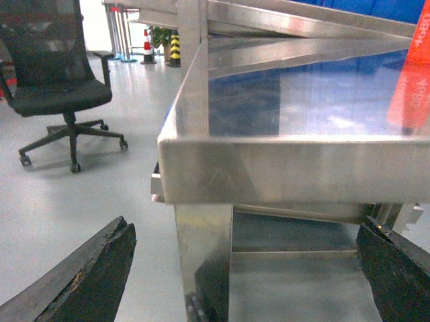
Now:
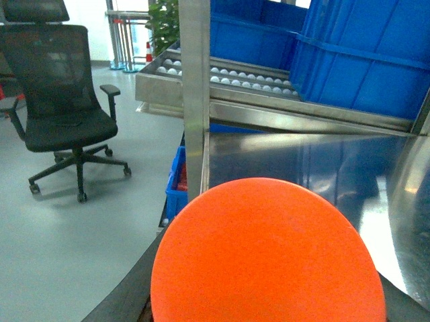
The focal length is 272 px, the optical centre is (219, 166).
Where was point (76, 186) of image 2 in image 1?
[69, 158]
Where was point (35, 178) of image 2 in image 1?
[25, 150]
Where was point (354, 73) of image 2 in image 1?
out of view
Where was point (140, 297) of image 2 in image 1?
on the gripper
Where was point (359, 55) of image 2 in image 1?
out of view
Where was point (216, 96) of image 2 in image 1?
out of view
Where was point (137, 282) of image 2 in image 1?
on the gripper
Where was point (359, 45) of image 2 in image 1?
out of view
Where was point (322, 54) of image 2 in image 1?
out of view
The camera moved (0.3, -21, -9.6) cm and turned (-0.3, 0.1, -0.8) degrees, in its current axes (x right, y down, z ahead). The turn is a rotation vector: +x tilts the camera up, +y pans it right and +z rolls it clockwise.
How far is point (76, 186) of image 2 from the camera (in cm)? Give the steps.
Match in image 1: (69, 158)
Lens distortion: small
Without the rotation = (69, 158) rotated by (0.3, -0.1, 0.8) degrees = (68, 154)
Disparity in y = 154 − 186 = -32 px
Pixels from centre = 154 − 166 = -12 px
Depth = (focal length × move down − pixels from centre × move ahead) ÷ disparity = (272 × (-21) − (-12) × (-9.6)) ÷ (-32) = (-5712 − 115.2) ÷ (-32) = -5827.2 ÷ (-32) = 182.1 cm
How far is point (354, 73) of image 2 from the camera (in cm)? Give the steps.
Match in image 1: out of view, so can't triangulate
Depth by eye ≈ 73.3 cm
